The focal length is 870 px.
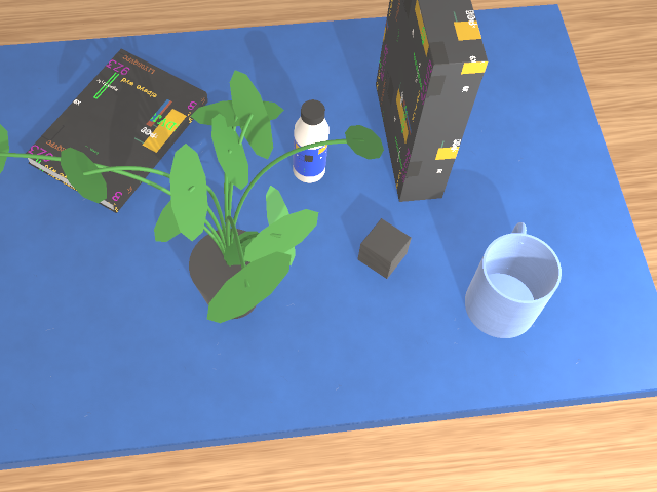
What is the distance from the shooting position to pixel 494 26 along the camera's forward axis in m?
1.33

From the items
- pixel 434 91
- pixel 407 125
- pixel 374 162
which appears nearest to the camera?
pixel 434 91

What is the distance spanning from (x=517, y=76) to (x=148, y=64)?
0.54m

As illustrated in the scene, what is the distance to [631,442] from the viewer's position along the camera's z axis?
1.75 meters

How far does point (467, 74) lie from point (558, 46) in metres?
0.44

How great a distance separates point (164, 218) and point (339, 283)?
0.835 feet

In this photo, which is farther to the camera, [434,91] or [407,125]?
[407,125]

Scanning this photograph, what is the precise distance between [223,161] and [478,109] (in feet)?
1.76

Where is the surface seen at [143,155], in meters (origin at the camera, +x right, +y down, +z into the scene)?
(-0.250, -0.123, 1.161)

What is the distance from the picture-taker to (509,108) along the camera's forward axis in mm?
1259

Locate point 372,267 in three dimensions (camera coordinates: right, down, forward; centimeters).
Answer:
(5.6, 2.7, 111.9)

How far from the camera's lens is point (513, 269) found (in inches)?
43.74

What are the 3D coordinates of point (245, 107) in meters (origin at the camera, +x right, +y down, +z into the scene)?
(-0.083, -0.140, 0.871)

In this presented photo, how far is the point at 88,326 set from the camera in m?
1.07

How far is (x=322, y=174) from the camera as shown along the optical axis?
46.54 inches

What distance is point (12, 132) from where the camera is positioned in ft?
3.91

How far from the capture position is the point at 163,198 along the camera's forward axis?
1.16 m

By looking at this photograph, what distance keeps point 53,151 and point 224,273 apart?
328 millimetres

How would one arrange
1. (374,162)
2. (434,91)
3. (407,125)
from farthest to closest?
(374,162) → (407,125) → (434,91)

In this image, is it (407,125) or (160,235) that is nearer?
(160,235)

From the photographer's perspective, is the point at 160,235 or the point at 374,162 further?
the point at 374,162

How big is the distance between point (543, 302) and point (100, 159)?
602 millimetres

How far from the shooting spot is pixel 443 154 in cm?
108.2
